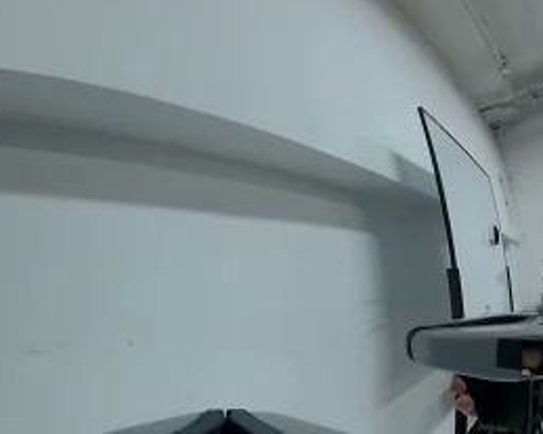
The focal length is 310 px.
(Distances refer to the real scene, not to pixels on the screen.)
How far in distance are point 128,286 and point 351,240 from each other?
0.795 metres

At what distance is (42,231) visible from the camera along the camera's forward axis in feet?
1.583

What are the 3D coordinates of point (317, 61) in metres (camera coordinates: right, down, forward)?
(0.158, -0.506, 0.999)

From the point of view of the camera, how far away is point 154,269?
614 millimetres

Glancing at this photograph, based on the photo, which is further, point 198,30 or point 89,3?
point 198,30

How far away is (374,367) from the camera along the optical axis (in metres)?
1.061

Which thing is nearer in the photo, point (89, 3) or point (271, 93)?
point (89, 3)

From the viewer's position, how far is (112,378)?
49.6 cm

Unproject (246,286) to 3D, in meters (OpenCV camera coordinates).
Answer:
(-0.060, 0.171, 0.765)

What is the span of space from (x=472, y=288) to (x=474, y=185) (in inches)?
25.83

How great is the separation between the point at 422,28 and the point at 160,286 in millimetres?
3094

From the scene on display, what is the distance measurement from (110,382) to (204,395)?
21.4 cm

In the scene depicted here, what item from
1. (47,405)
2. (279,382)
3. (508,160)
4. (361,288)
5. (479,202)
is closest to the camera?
(47,405)

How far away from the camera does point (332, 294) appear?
38.78 inches

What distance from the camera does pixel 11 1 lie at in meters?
0.385

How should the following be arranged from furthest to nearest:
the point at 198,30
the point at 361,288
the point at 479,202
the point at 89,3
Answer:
1. the point at 479,202
2. the point at 361,288
3. the point at 198,30
4. the point at 89,3

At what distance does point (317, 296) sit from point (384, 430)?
651 millimetres

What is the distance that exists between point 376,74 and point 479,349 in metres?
1.421

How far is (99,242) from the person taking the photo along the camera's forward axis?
55.1 cm

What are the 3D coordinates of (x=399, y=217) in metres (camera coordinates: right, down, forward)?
(0.595, -0.006, 1.455)

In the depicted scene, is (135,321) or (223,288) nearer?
(135,321)

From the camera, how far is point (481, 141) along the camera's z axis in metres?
3.139

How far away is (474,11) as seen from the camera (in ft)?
7.669
